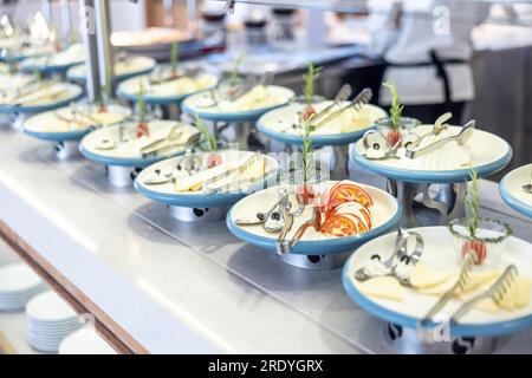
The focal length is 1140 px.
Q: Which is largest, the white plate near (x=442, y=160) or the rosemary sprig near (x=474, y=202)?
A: The white plate comes out bigger.
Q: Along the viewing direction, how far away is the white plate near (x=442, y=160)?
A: 1.90 m or so.
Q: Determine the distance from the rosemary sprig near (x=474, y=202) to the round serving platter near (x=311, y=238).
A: That's roughly 0.27 m.
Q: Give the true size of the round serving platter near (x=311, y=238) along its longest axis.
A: Around 0.27 m, longest side.
